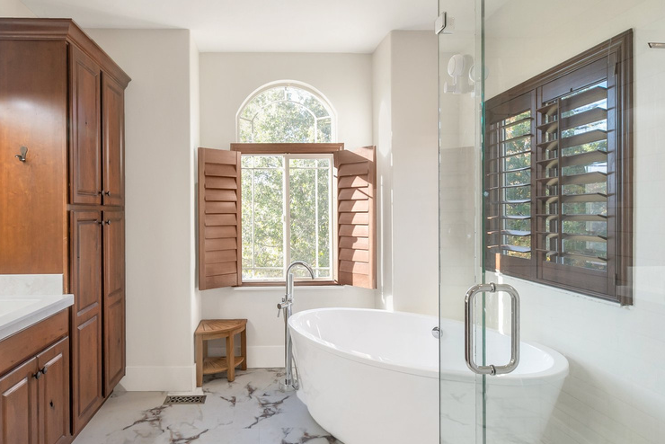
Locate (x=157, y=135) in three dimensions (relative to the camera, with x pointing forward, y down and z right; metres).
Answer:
(2.85, -0.64, -1.31)

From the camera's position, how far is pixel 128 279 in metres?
2.80

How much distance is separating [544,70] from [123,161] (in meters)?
2.69

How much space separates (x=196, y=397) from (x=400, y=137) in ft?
8.02

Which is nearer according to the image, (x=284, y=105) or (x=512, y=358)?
(x=512, y=358)

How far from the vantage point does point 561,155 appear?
1.01 m

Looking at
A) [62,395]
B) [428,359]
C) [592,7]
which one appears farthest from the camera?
[428,359]

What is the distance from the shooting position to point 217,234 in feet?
10.2

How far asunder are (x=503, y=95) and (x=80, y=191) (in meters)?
2.10

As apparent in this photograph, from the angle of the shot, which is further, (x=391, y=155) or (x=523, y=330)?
(x=391, y=155)

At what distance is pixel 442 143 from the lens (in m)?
1.26

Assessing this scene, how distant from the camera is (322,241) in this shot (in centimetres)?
358

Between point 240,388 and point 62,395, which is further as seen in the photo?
point 240,388

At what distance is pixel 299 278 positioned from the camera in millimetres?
3493

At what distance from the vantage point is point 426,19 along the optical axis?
9.60 ft

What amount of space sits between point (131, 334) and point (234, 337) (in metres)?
0.82

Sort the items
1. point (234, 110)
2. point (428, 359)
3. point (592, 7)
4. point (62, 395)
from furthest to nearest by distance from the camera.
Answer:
point (234, 110), point (428, 359), point (62, 395), point (592, 7)

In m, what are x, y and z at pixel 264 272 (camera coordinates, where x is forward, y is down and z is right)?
(3.51, 0.46, -0.63)

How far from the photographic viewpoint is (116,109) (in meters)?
2.64

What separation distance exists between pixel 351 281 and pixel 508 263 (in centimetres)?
230

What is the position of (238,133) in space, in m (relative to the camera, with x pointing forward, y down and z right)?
(3.40, -0.77, -0.83)

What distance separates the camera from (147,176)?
2.83 meters

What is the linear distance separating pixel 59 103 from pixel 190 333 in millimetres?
1742
